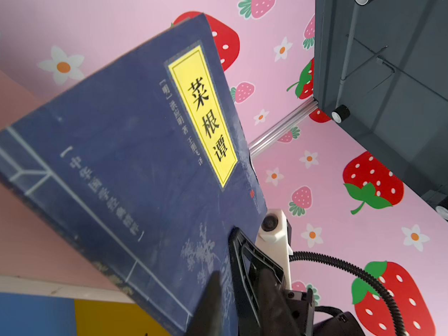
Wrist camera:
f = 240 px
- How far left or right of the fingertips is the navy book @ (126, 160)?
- The lateral shift required before the jaws line up with the navy book @ (126, 160) is 0.050 metres left.
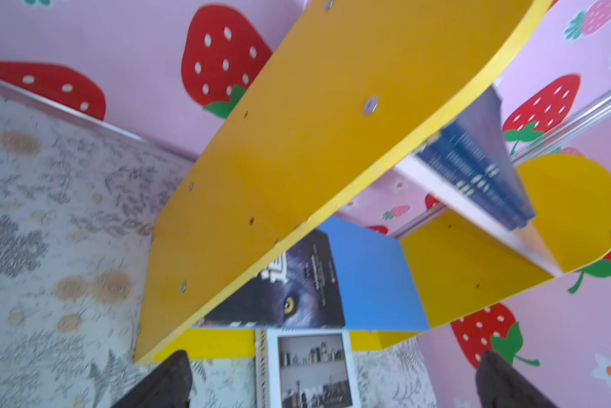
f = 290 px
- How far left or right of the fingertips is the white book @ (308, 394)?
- The lateral shift required before the jaws line up with the white book @ (308, 394) is 0.038 metres left.
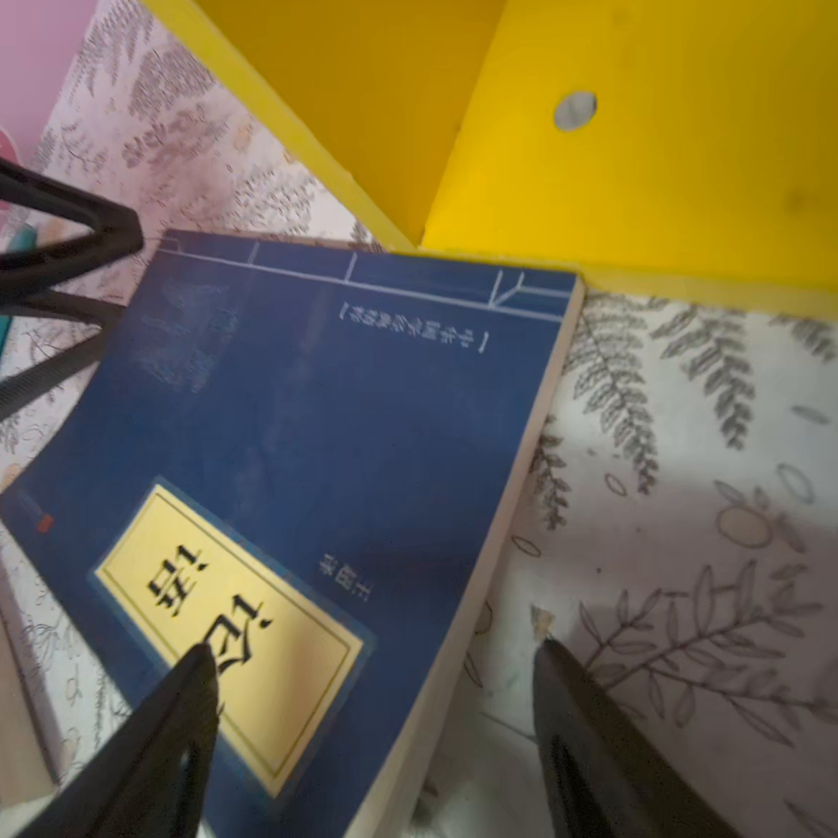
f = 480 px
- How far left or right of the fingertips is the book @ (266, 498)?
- The lateral shift required before the jaws line up with the book @ (266, 498) is 0.028 metres left.
